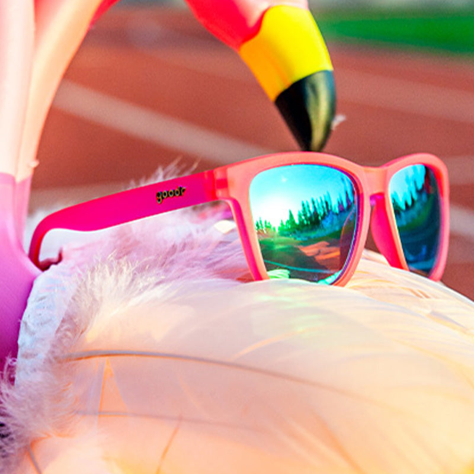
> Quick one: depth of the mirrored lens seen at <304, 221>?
398 millimetres
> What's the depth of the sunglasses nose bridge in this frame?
430 millimetres
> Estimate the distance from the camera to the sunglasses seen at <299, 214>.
398 millimetres
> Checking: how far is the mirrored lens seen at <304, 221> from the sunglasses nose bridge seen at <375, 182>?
47 millimetres
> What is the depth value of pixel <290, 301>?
376 millimetres
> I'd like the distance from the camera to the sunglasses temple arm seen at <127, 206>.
402 millimetres
